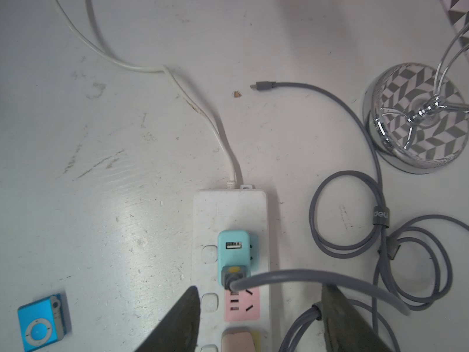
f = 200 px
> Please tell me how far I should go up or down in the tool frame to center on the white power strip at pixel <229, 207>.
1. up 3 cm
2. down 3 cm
2. down 3 cm
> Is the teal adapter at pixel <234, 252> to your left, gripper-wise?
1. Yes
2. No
1. Yes
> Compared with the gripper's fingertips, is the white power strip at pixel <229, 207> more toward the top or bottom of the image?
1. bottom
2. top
2. top
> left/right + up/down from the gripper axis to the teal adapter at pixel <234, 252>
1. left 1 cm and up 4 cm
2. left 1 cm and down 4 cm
2. left 1 cm and down 4 cm
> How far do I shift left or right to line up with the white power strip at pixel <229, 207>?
left 2 cm
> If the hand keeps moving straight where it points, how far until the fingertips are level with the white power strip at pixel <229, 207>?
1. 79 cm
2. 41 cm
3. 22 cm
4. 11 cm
4. 11 cm
